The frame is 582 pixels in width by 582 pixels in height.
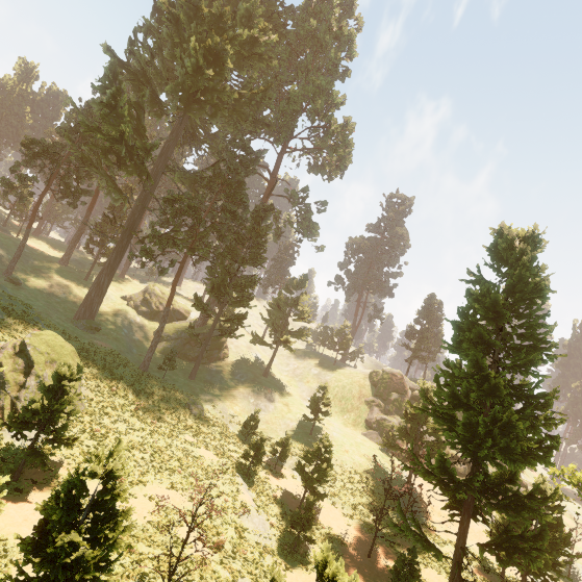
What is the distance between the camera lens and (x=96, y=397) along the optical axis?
25378 millimetres

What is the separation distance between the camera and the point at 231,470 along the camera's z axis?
25449 millimetres

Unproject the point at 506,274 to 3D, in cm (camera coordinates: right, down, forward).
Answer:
(1327, -98, 2089)

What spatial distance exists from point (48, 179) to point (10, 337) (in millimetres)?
27227

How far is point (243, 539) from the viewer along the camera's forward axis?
63.8ft

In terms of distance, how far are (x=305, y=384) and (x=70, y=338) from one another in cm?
3446

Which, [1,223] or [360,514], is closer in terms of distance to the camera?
[360,514]

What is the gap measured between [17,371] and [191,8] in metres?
39.6

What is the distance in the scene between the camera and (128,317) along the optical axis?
1838 inches

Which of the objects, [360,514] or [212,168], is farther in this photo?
[212,168]

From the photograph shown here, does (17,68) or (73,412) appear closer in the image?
(73,412)

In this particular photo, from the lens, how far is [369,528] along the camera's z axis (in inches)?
1066

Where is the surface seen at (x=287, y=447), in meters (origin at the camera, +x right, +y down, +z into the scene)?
(-0.30, 14.86, 31.12)

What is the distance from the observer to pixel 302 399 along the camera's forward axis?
1977 inches

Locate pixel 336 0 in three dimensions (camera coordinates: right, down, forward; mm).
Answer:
(6615, -42050, 49909)

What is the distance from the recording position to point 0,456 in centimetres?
1650

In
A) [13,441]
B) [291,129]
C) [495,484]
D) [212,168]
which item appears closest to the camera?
[13,441]

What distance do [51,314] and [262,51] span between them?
38782 millimetres

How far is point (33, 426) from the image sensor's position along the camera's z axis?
626 inches

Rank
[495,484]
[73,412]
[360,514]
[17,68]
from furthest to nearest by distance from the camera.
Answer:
[17,68], [360,514], [495,484], [73,412]

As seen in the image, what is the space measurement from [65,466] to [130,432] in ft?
19.0

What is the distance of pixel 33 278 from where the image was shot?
4125 centimetres

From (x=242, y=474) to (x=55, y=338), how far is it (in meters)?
17.4
